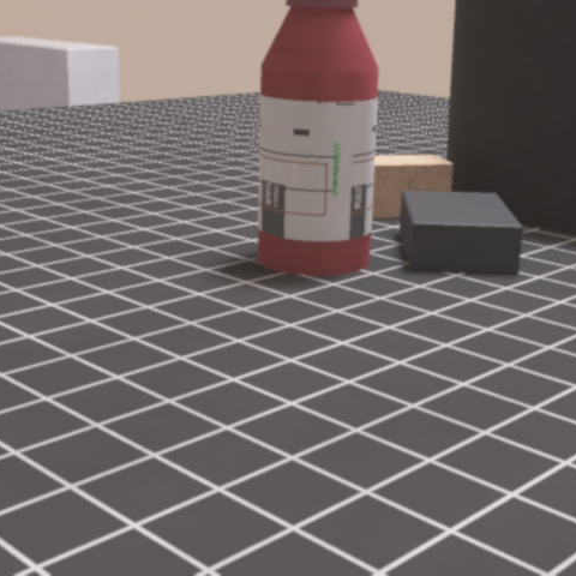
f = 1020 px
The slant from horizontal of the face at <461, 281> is 0°.
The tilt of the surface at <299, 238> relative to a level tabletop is 89°.
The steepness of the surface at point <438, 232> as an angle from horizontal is 90°.
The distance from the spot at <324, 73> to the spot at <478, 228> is 9 centimeters.
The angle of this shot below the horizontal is 17°.
